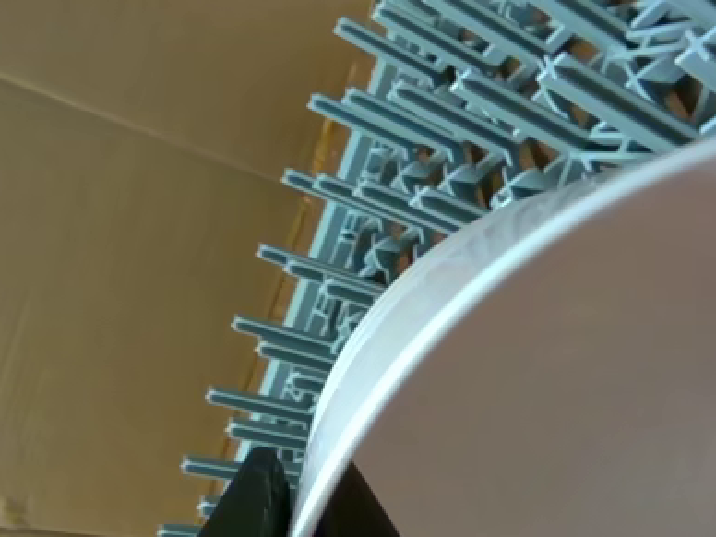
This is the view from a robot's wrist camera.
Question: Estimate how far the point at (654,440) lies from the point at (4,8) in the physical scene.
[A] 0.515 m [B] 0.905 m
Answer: [A] 0.515 m

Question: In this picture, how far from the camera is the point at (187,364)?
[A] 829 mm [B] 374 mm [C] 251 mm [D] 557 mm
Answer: [D] 557 mm

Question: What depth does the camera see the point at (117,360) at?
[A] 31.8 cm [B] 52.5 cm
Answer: [B] 52.5 cm

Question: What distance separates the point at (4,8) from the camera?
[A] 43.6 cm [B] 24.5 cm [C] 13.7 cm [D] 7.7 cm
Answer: [A] 43.6 cm

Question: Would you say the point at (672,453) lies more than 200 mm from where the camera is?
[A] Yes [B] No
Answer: [B] No

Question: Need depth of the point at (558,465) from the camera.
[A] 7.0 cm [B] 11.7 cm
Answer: [B] 11.7 cm

